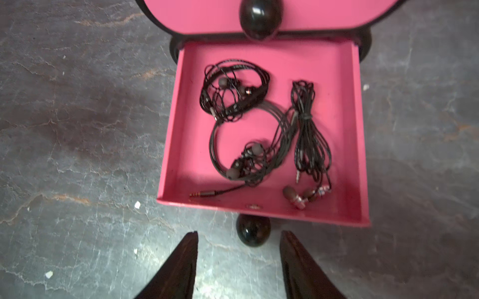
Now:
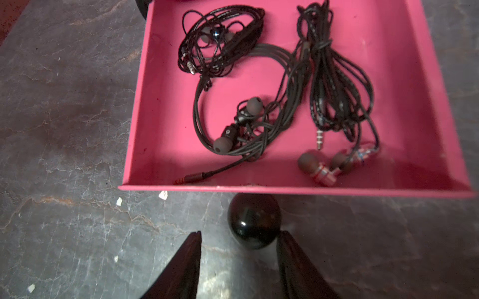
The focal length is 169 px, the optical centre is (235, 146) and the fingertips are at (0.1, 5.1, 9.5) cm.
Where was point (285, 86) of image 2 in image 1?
[278, 136]
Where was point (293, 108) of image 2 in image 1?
[283, 154]
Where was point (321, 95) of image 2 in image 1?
[302, 148]
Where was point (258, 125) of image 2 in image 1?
[258, 162]
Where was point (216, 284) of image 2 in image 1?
[219, 269]
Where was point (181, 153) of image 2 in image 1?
[197, 173]
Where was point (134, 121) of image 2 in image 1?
[167, 147]
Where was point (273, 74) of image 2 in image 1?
[270, 124]
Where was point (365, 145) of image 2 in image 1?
[324, 185]
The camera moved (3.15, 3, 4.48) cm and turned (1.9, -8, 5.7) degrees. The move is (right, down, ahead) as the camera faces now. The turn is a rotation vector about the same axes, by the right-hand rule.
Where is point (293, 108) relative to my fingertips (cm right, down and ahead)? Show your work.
Same point in image 1: (283, 154)
Lens distortion: small
Corrected for the turn = (283, 154) rotated by (-1.9, 8, -5.7) degrees = (311, 154)
Disparity in y = 154 - 108 = 46 px
Pixels from centre = 154 - 146 = 8 px
Depth = (focal length · move down - pixels from centre · move ahead) / disparity = (169 · 3 - 8 · 4.48) / 46 = (507 - 35.84) / 46 = 471.16 / 46 = 10.2 cm
Right of the camera = (x - centre x) · depth / focal length = (293 - 235) · 10.2 / 169 = 3.5 cm
Down from the camera = (y - centre y) · depth / focal length = (108 - 146) · 10.2 / 169 = -2.3 cm
Offset = (right, down, depth) - fingertips = (3.5, -2.3, 10.2) - (0.1, 5.1, 9.5) = (3.4, -7.4, 0.7) cm
Is that point where the fingertips would close? no
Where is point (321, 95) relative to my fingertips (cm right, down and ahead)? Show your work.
Same point in image 1: (302, 148)
Lens distortion: small
Corrected for the turn = (302, 148) rotated by (-1.9, 8, -5.7) degrees = (331, 146)
Disparity in y = 146 - 95 = 51 px
Pixels from centre = 146 - 146 = 0 px
Depth = (focal length · move down - pixels from centre · move ahead) / disparity = (169 · 3 - 0 · 4.48) / 51 = (507 - 0) / 51 = 507 / 51 = 9.9 cm
Right of the camera ≈ 5.1 cm
Down from the camera ≈ -2.8 cm
Offset = (right, down, depth) - fingertips = (5.1, -2.8, 9.9) - (0.1, 5.1, 9.5) = (5.0, -7.9, 0.4) cm
Is that point where the fingertips would close? no
